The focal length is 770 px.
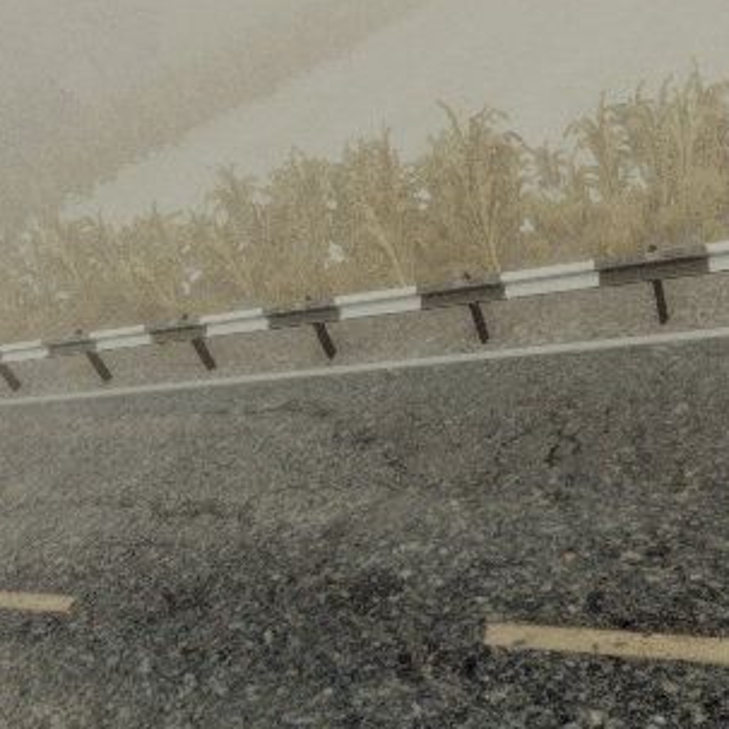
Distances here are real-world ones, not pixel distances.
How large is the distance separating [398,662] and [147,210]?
65.0 ft

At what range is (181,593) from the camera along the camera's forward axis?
6.75 metres

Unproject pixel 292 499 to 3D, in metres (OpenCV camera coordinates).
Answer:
(-0.67, 1.30, 7.31)

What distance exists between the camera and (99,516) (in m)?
8.30

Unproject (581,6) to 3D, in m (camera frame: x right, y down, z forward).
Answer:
(6.99, -11.39, 24.78)

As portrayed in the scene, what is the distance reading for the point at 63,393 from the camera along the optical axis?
11734mm

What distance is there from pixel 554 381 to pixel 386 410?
178 cm

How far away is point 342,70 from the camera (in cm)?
2857

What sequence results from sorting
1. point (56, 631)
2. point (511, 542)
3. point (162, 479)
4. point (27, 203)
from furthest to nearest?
1. point (27, 203)
2. point (162, 479)
3. point (56, 631)
4. point (511, 542)

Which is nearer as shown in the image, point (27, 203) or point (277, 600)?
point (277, 600)

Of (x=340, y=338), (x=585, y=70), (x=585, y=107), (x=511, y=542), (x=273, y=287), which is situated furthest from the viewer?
(x=585, y=70)

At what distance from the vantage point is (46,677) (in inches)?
256

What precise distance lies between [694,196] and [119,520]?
24.5ft

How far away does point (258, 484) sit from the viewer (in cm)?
772

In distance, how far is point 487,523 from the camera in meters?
6.10

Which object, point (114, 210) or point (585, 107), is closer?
point (585, 107)

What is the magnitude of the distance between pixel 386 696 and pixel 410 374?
409 cm

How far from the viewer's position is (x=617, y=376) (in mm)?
7156

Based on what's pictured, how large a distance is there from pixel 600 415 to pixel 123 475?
533 centimetres

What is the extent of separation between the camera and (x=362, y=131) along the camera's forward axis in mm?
21957

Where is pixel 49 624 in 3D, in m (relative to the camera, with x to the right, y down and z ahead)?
(-2.84, 2.38, 7.08)

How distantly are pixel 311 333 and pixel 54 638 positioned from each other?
5.20 meters

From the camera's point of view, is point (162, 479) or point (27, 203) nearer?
point (162, 479)
